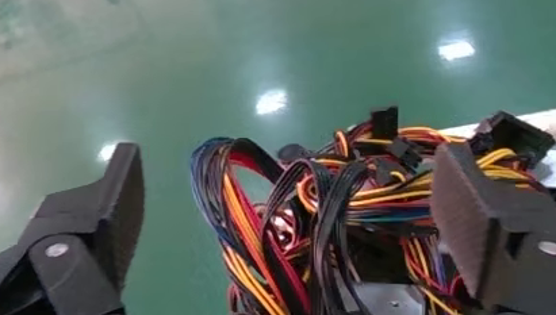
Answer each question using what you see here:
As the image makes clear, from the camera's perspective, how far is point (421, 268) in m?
0.298

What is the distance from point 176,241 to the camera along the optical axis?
1.901m

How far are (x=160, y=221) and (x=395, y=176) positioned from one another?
5.901 feet

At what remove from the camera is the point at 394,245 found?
12.15 inches

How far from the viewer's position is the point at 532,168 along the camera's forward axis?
324 millimetres

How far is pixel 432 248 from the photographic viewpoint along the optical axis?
297mm

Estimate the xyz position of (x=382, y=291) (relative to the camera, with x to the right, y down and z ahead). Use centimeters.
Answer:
(5.3, 6.8, 30.6)

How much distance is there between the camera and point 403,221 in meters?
0.278

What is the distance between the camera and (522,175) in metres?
0.284

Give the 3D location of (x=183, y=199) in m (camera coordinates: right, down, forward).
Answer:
(-0.334, 0.145, 2.054)

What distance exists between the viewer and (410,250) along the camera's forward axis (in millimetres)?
302

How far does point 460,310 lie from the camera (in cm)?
29.1

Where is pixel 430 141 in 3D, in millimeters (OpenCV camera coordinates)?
(88, -10, 348)
